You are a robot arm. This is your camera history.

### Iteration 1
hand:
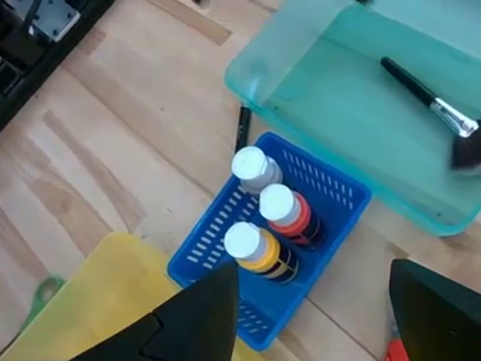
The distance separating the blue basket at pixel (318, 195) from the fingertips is 268 mm.

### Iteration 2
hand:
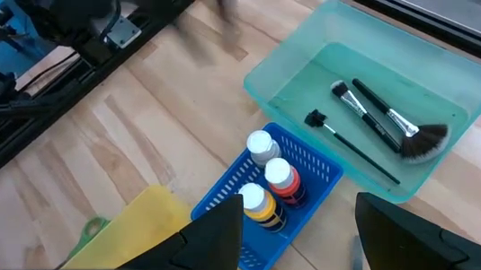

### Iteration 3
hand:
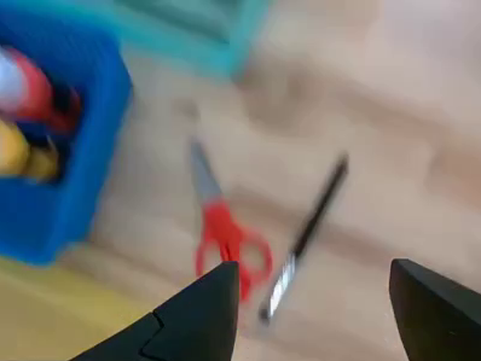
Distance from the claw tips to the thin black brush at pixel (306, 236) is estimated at 179 mm.

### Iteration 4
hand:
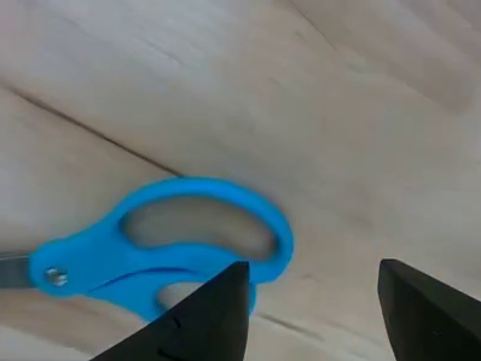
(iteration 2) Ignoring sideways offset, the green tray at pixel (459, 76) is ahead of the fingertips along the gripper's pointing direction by 266 mm.
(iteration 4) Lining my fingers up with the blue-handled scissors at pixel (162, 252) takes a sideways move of 49 mm left.
